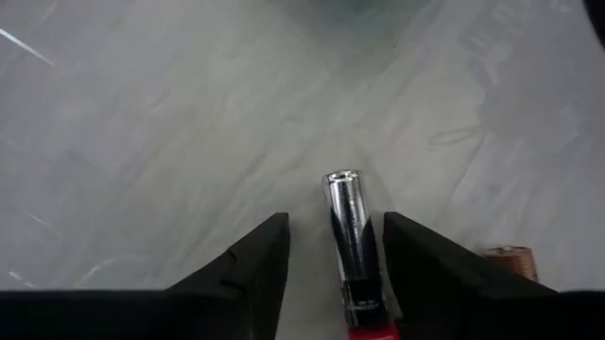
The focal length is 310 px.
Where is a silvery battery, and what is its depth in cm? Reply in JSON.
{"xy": [349, 231], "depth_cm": 9.2}
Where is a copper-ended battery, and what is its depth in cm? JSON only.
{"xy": [506, 257], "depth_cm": 9.3}
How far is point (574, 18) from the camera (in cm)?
11.1
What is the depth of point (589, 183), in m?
0.104
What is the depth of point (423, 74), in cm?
10.9
